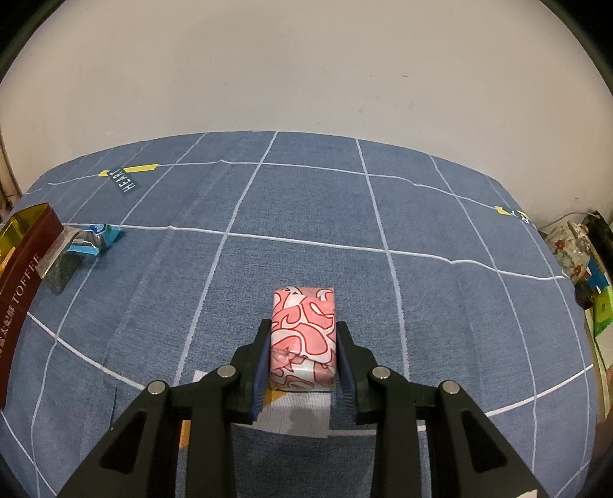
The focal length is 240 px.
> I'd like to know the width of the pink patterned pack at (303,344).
29 millimetres
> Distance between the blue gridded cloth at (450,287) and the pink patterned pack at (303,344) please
124 millimetres
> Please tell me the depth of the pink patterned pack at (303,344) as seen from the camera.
99 millimetres
